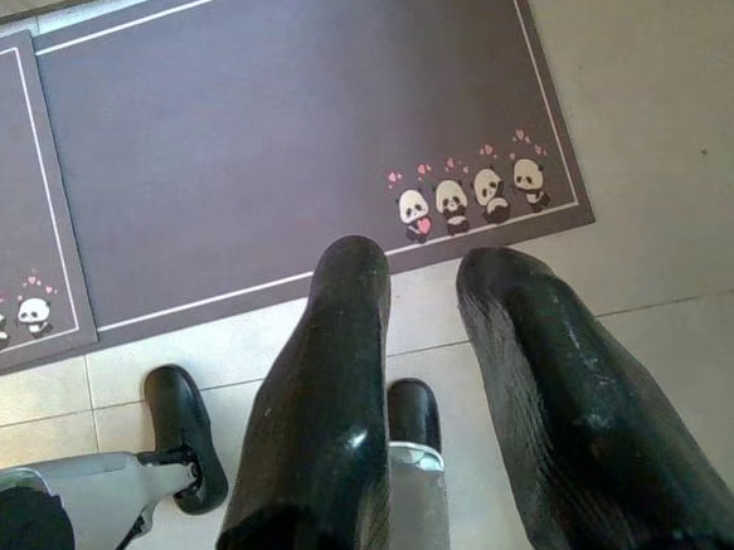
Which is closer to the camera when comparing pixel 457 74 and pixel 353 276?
pixel 353 276

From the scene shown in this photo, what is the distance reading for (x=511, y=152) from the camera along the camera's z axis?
0.629 m

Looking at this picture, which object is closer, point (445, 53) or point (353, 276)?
point (353, 276)

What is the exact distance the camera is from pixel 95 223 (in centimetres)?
68.4

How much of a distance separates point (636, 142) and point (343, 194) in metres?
0.369

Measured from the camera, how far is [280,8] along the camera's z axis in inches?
26.12

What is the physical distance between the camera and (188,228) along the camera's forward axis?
67.2 centimetres

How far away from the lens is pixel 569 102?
621 mm

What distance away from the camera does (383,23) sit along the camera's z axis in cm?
64.8

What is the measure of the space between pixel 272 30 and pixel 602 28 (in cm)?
42.1

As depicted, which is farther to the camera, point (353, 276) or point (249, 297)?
point (249, 297)

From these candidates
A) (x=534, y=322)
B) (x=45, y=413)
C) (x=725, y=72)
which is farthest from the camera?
(x=45, y=413)

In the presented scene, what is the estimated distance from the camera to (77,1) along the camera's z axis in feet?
2.176

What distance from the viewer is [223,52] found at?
2.203 feet

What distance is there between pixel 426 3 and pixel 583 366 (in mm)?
686

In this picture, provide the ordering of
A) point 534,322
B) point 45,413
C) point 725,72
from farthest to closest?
1. point 45,413
2. point 725,72
3. point 534,322

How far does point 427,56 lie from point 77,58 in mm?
478

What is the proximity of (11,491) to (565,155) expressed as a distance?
2.046 feet

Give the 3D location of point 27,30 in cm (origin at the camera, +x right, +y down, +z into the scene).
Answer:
(-46.8, -33.6, 69.5)

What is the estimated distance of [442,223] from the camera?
2.093ft

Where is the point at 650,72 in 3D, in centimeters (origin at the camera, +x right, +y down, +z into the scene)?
(34.7, -24.9, 60.9)

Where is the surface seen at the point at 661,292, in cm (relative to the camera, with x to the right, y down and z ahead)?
(36.1, 2.2, 61.6)
